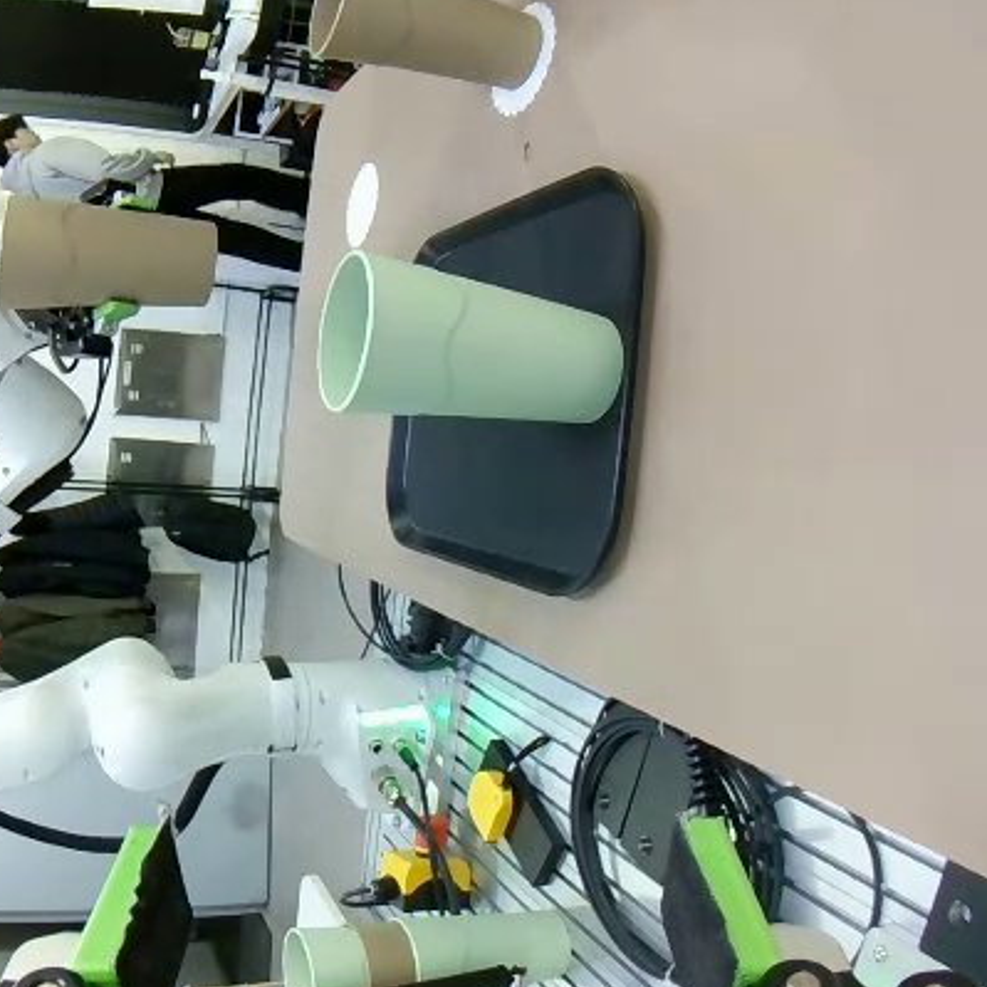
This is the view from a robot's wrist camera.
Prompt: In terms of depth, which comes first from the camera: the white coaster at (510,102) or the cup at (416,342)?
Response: The cup.

